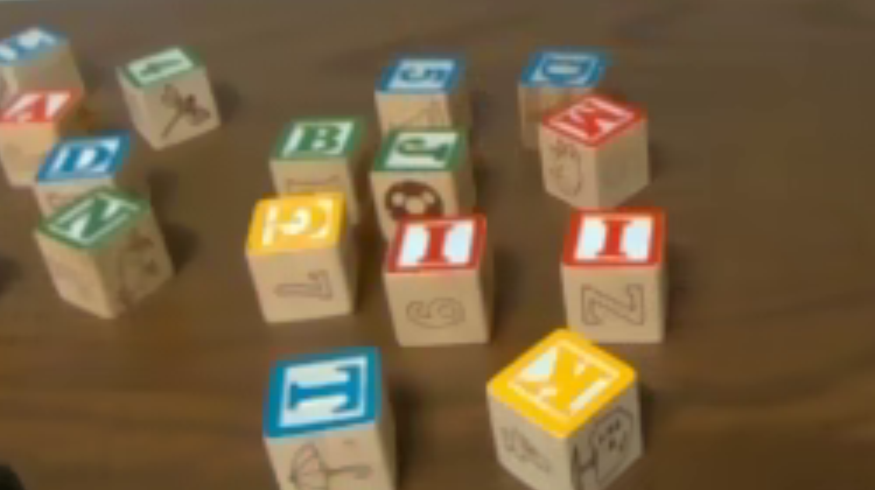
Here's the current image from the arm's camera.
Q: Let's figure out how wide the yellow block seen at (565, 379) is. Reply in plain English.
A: It's about 28 millimeters across.
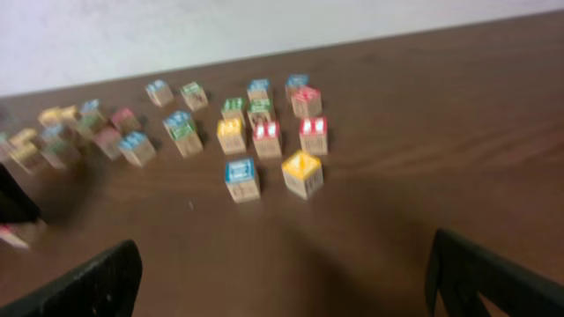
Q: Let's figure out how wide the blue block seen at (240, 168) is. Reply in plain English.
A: It's about 31 millimeters across.
